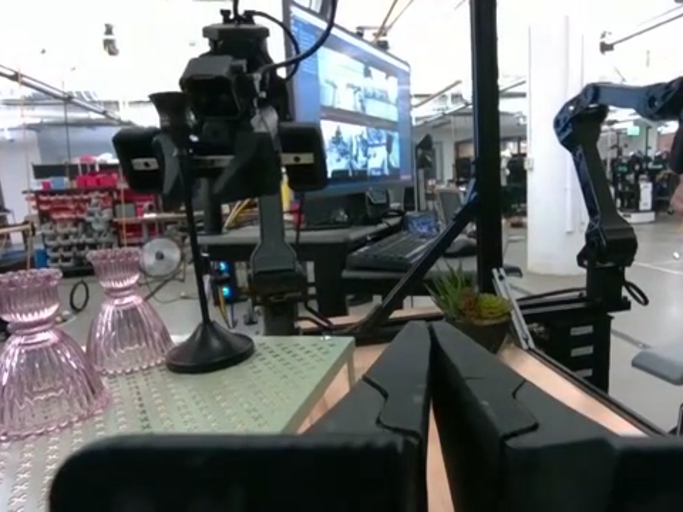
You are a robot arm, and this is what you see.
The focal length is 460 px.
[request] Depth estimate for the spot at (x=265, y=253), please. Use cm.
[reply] 72.0 centimeters.
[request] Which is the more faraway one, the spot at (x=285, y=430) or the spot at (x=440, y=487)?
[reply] The spot at (x=440, y=487).
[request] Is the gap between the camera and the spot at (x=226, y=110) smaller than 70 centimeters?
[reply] Yes.
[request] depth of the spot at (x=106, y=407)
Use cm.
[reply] 30.8 centimeters.
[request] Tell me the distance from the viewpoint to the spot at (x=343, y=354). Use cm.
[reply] 36.7 centimeters.
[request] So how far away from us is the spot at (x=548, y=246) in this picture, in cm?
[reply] 343.1 centimeters.
